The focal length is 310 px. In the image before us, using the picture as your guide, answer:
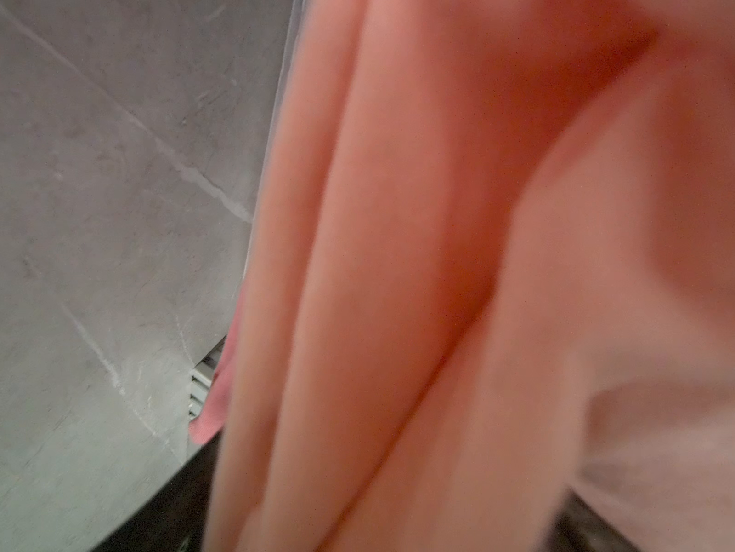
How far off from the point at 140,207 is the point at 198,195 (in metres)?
0.032

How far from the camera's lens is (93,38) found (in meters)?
0.105

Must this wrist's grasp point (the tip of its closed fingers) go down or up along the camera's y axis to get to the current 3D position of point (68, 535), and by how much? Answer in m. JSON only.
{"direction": "down", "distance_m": 0.147}

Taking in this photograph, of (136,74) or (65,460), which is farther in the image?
(65,460)

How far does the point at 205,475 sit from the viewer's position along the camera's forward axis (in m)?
0.062

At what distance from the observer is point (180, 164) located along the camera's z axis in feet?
0.527

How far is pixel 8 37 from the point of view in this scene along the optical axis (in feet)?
0.291

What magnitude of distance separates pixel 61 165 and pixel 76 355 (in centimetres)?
10.7

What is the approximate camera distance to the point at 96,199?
136 mm

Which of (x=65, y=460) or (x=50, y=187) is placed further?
(x=65, y=460)

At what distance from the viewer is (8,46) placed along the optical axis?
0.090m

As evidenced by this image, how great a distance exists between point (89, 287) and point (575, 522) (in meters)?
0.208

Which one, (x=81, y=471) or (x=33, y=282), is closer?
(x=33, y=282)

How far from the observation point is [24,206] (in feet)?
0.377

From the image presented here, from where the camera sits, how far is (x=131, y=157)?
5.44 inches

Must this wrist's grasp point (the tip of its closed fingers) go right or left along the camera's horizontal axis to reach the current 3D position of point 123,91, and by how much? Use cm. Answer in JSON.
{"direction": "left", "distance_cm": 9.8}

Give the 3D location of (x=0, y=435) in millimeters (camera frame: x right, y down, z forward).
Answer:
(-189, 77, 159)

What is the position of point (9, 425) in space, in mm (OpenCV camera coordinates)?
(-185, 72, 159)

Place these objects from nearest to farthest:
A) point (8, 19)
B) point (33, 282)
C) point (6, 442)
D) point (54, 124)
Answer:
point (8, 19) → point (54, 124) → point (33, 282) → point (6, 442)

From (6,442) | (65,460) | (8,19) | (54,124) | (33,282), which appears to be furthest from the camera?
(65,460)

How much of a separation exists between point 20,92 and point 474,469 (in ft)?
0.551

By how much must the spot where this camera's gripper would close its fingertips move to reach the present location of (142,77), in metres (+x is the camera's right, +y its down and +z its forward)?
(-0.092, -0.125, 0.029)

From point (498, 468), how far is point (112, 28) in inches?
6.98

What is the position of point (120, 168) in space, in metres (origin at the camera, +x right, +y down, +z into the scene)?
(-0.113, -0.046, 0.137)

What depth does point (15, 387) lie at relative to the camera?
0.151 meters

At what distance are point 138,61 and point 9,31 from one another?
38 millimetres

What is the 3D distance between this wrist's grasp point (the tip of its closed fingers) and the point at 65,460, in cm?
23.7
